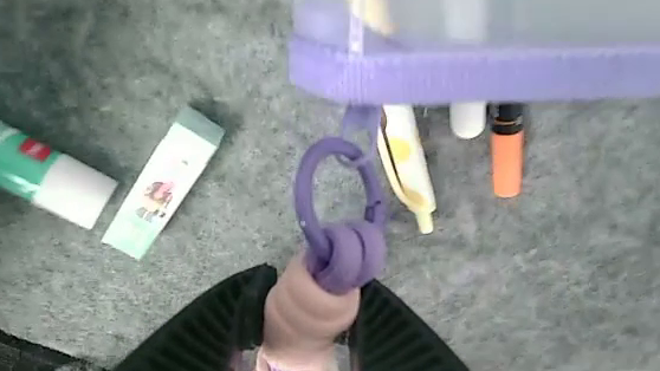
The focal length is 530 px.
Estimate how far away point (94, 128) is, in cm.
19.2
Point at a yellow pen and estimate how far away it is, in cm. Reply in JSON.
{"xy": [403, 162], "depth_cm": 18.9}
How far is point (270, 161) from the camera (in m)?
0.199
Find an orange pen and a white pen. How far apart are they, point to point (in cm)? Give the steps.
Orange pen: pixel (508, 151), depth ≈ 18.6 cm
White pen: pixel (466, 122), depth ≈ 18.3 cm
Offset across the image ≈ 1.8 cm
Depth offset = 18.6 - 18.3 = 0.3 cm
Distance = √(offset across the image² + depth offset²) = √(1.8² + 0.3²) = 1.8 cm
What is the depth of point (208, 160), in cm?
20.0
